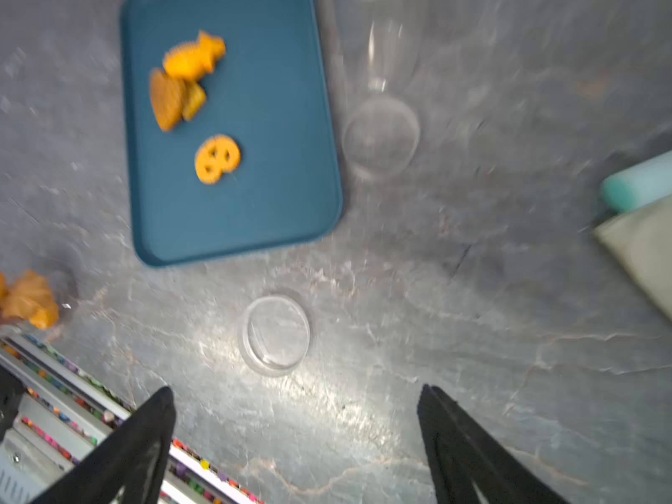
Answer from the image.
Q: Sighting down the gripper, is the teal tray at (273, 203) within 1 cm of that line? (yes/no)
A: No.
